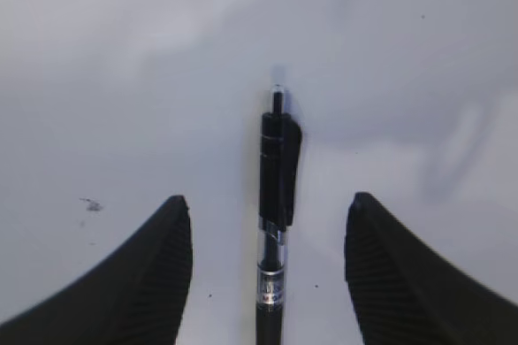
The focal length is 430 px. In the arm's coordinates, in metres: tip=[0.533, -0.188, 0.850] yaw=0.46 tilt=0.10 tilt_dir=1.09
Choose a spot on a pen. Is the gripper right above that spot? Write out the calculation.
Pen: at (277, 177)
Going straight down, the gripper lands at: (253, 129)
Error right in the picture: about 0.008 m
Error up in the picture: about -0.015 m
Picture right, in the arm's axes = (cos(yaw), sin(yaw)) = (cos(0.46), sin(0.46)) = (0.896, 0.444)
Picture up, in the arm's axes = (-sin(yaw), cos(yaw)) = (-0.444, 0.896)
Move = error right * picture right + error up * picture up = 0.008 * (0.896, 0.444) + (-0.015) * (-0.444, 0.896) = (0.014, -0.010) m
Target = tip + move = (0.533, -0.188) + (0.014, -0.010) = (0.547, -0.198) m
Distance to move = sqrt(0.014^2 + (-0.010)^2) = 0.017 m
Lined up (within 0.02 m)? 0.017 < 0.02, so yes
